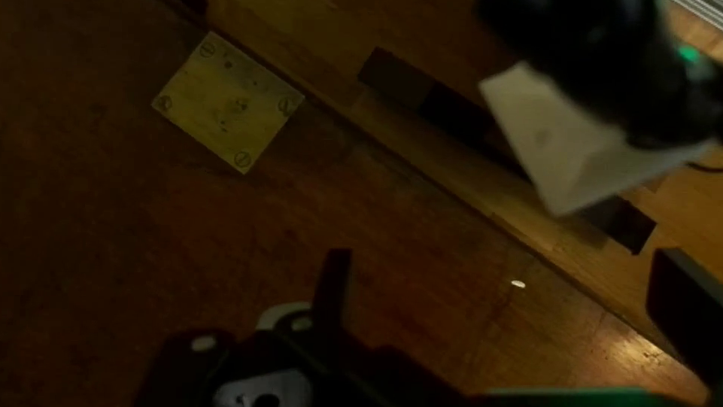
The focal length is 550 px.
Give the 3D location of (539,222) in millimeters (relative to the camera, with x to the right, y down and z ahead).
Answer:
(114, 12, 347)

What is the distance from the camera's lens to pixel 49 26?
0.39 m

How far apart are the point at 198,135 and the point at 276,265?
0.10 metres

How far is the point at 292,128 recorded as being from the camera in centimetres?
37.2

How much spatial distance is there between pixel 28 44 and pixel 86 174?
101 mm

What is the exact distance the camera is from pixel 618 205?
343mm

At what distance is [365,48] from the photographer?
37.0cm

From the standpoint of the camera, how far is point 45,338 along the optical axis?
1.213 ft

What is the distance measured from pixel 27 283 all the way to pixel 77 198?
6.2 cm

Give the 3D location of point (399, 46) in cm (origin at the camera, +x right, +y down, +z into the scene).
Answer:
(2.6, -10.5, 36.7)

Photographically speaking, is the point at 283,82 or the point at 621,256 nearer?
the point at 621,256

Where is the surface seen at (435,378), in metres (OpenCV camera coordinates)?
(0.012, 0.029, 0.091)

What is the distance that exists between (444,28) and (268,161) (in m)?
0.15

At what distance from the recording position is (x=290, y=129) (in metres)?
0.37

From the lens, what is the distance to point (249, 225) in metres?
0.37

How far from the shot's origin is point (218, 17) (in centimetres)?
38.4

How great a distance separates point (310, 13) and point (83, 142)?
0.17 meters

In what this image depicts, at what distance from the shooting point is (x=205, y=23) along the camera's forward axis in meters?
0.39

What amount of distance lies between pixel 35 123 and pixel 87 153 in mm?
42

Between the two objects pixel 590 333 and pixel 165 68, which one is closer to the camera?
pixel 590 333
